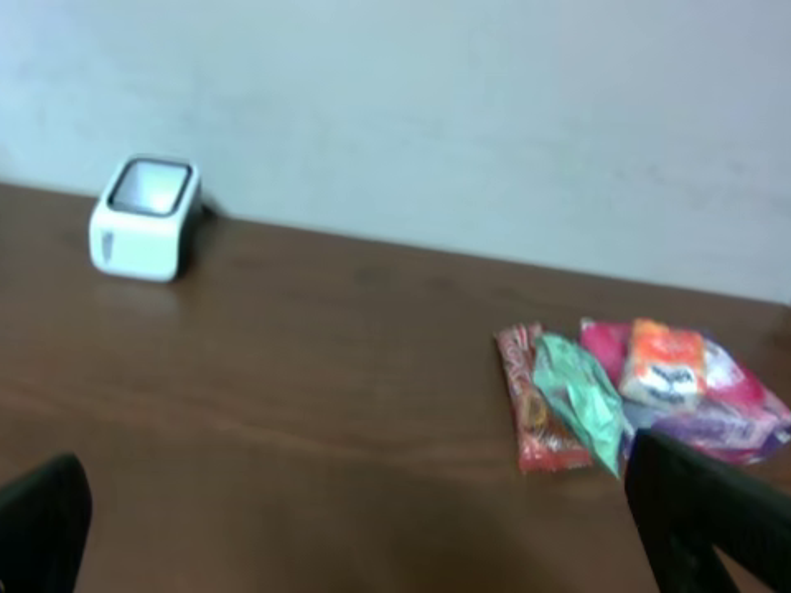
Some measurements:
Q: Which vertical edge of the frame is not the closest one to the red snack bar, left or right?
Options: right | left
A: left
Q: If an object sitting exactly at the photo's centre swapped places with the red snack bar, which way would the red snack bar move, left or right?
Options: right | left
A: left
